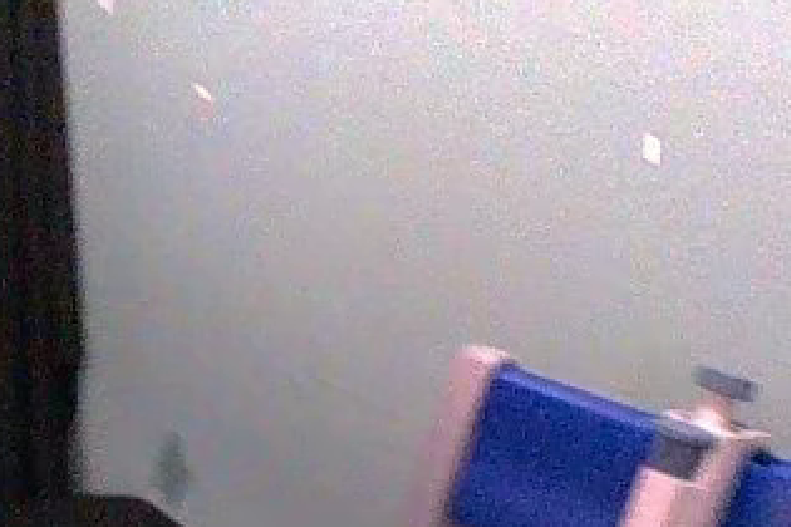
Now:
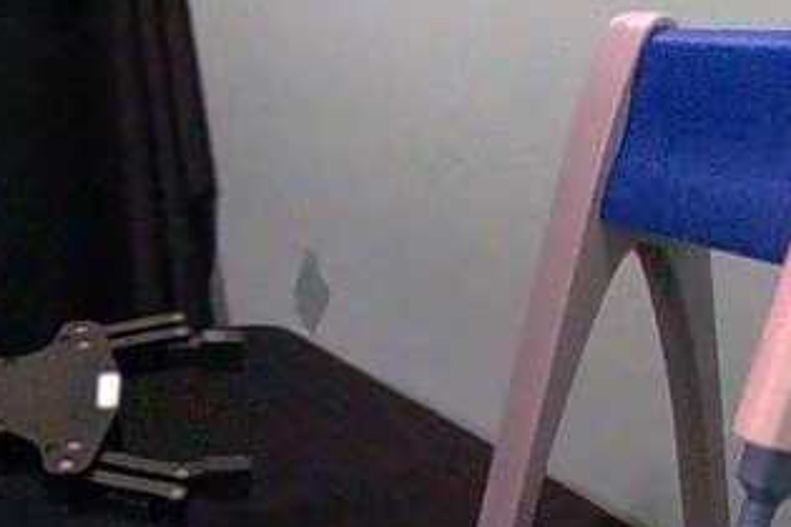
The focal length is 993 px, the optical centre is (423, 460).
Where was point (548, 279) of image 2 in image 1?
out of view
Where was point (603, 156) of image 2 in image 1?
[452, 469]
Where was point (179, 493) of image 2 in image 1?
out of view
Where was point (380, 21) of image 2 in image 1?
[257, 249]
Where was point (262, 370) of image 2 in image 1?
out of view
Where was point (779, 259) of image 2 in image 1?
out of view
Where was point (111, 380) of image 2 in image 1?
out of view
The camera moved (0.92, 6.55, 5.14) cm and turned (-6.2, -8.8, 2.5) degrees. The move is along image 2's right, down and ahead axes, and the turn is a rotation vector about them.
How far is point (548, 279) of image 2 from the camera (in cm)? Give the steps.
Match in image 1: out of view, so can't triangulate
Estimated depth ~ 37.3 cm
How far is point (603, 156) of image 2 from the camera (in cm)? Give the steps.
Match in image 1: (452, 469)
Lens distortion: small
Without the rotation = (452, 469) rotated by (6.2, 8.8, -2.5) degrees = (605, 356)
Shift in y = 356 - 156 = 200 px
Pixels from centre = 356 - 460 = -104 px
Depth = (focal length * move down - pixels from centre * move ahead) / shift = (993 * 6.55 - (-104) * 5.14) / 200 = (6504.15 - (-534.56)) / 200 = 7038.71 / 200 = 35.2 cm
